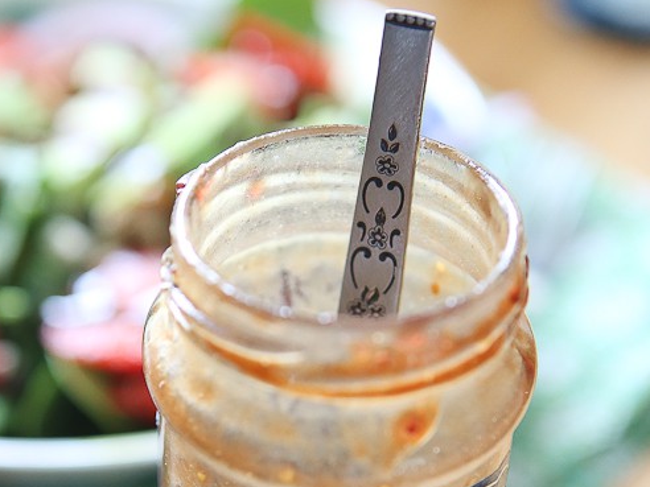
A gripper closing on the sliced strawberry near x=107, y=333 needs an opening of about 2.4 cm.
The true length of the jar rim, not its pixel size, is 5.4 cm.
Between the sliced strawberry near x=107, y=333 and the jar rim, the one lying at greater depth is the sliced strawberry.
